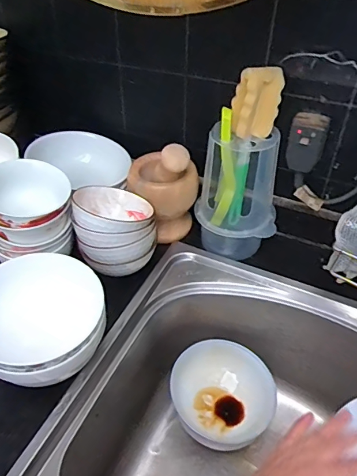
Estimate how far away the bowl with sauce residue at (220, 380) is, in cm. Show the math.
Opposite edges: (223, 339), (223, 451)
Actual size ≈ 15.9 cm
Size in pixels = 451 - 339 = 112 px
Focal length ≈ 430 px
Depth = focal length × actual size / size in pixels = 430 × 15.9 / 112 = 61.0 cm
